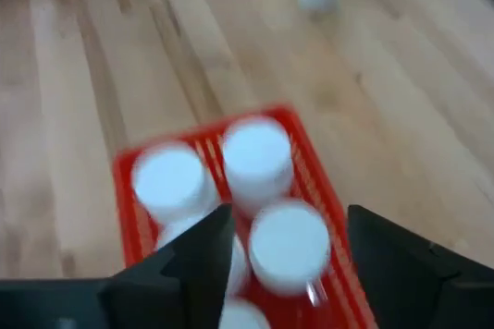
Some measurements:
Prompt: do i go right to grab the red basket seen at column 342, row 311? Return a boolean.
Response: True

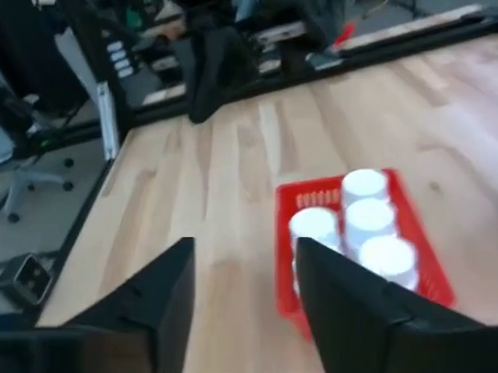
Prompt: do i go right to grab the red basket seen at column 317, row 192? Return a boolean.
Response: True

